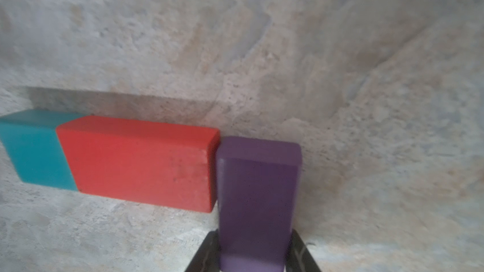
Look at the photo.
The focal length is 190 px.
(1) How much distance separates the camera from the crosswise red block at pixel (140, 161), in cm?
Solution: 7.3 cm.
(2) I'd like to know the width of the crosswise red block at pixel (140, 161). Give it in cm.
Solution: 3.2 cm.
